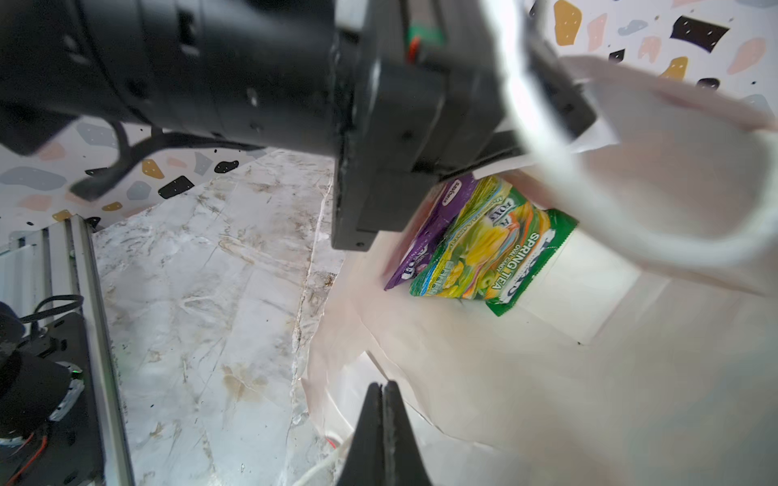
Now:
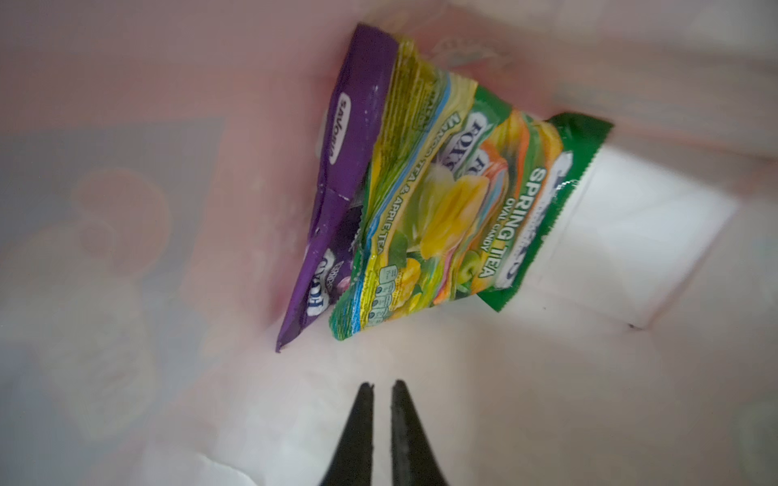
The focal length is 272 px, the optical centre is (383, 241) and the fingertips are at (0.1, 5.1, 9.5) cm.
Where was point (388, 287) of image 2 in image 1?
[447, 272]
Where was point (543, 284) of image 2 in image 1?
[529, 307]
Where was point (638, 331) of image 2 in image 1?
[582, 346]
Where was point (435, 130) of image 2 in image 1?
[490, 201]
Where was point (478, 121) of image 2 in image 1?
[510, 202]
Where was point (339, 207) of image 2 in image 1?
[441, 225]
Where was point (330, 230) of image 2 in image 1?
[432, 235]
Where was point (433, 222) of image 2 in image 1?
[477, 245]
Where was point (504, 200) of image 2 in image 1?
[514, 244]
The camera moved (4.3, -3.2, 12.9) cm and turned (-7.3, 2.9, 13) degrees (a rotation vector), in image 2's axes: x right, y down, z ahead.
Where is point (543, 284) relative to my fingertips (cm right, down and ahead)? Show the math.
Match in image 1: (529, 307)
Lens distortion: small, but non-square pixels can throw off triangulation
Depth by eye ≈ 19.8 cm
Right of the camera ≈ 11.7 cm
Down from the camera ≈ 2.9 cm
Offset = (right, down, depth) - fingertips = (11.7, 2.9, 19.8) - (0.1, 5.1, 9.5) = (11.6, -2.2, 10.3) cm
Between the fingers? no
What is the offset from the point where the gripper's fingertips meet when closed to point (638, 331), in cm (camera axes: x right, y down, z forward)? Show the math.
Match in image 1: (582, 346)
Lens distortion: small
Without the rotation = (582, 346) rotated by (7.3, -2.9, -13) degrees = (570, 263)
Disparity in x = 570 - 638 = -68 px
Pixels from centre = 570 - 383 = 187 px
Depth = (focal length · move right - pixels from centre · move ahead) / disparity = (272 · 4.3 - 187 · 12.9) / (-68) = (1169.6 - 2412.3) / (-68) = -1242.7 / (-68) = 18.3 cm
Right of the camera ≈ 17.2 cm
Down from the camera ≈ 5.6 cm
Offset = (right, down, depth) - fingertips = (17.2, 5.6, 18.3) - (0.1, 5.1, 9.5) = (17.1, 0.5, 8.8) cm
Between the fingers? no
